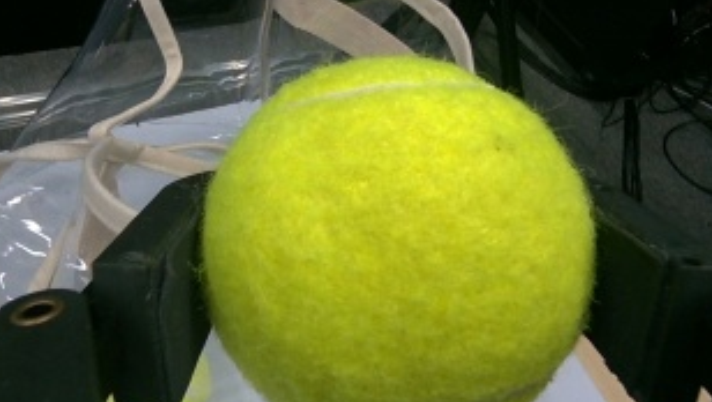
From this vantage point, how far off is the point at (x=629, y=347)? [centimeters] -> I'd estimate 7.8 centimeters.
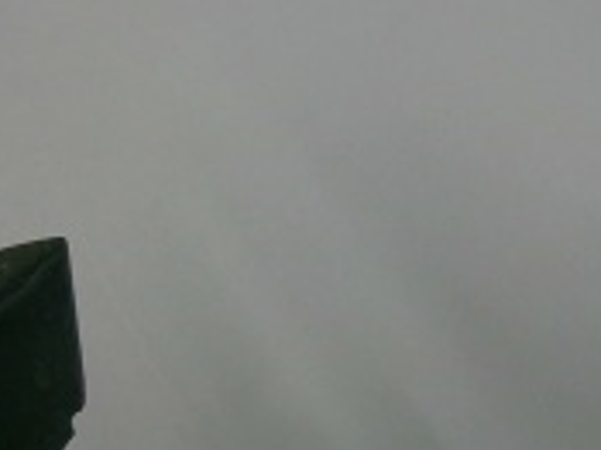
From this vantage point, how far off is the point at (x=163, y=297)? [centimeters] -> I'd estimate 17.0 centimeters.
